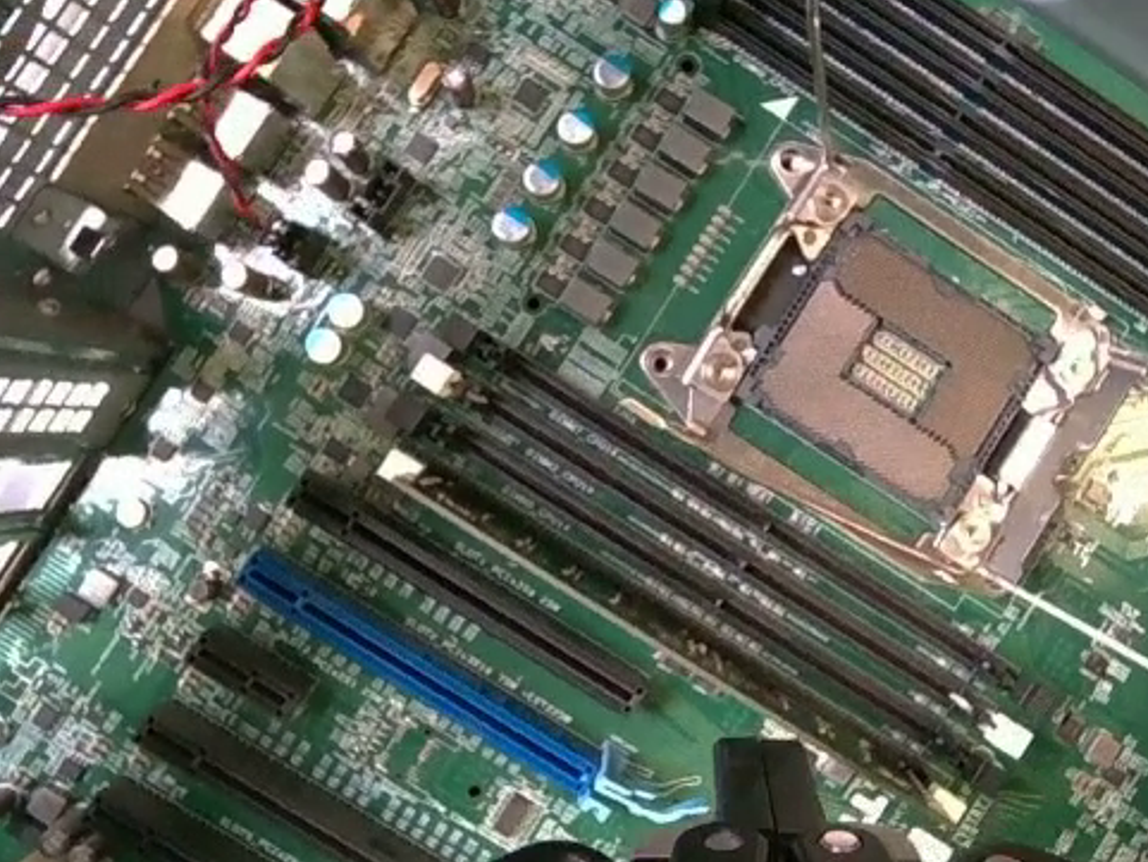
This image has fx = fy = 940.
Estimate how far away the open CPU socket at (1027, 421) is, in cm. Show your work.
True size ≈ 7.5 cm
Edges: (948, 578), (1088, 301)
Size in the image = √((1088 − 948)² + (578 − 301)²) = 310 px
Depth = focal length × true size / size in the image = 940 × 7.5 / 310 = 22.7 cm
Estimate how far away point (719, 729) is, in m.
0.221
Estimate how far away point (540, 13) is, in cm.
22.0
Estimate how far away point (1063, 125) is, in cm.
22.3
